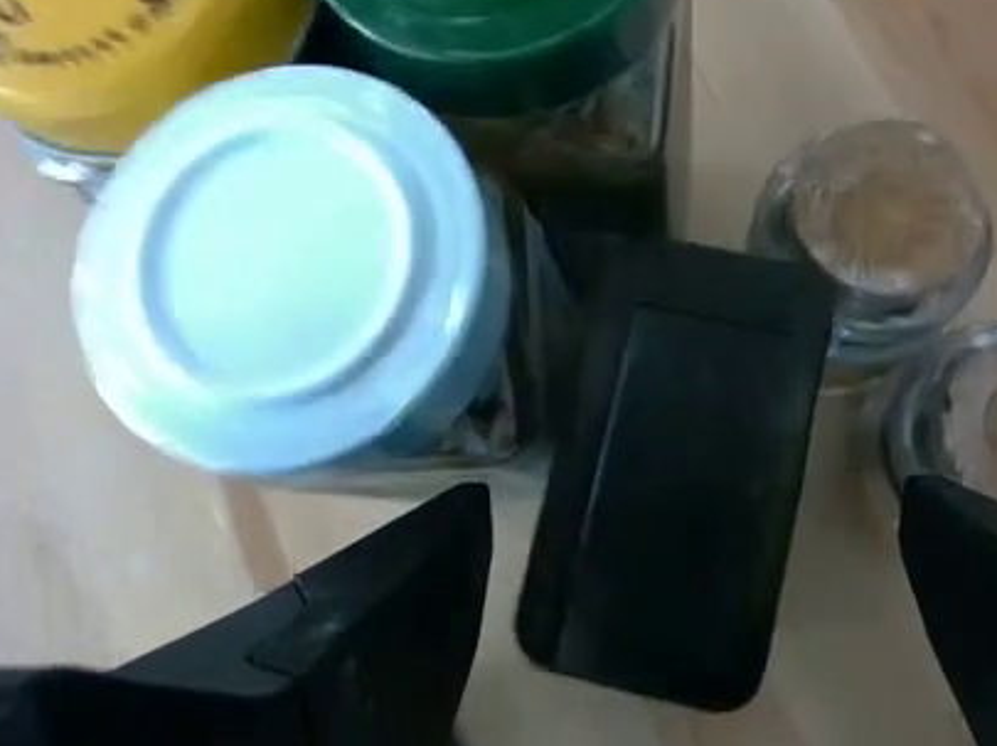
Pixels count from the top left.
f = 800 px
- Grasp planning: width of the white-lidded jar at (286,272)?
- 4.5 cm
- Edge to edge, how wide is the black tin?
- 2.9 cm
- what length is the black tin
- 5.4 cm
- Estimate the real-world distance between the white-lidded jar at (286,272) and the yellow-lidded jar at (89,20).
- 3.9 cm
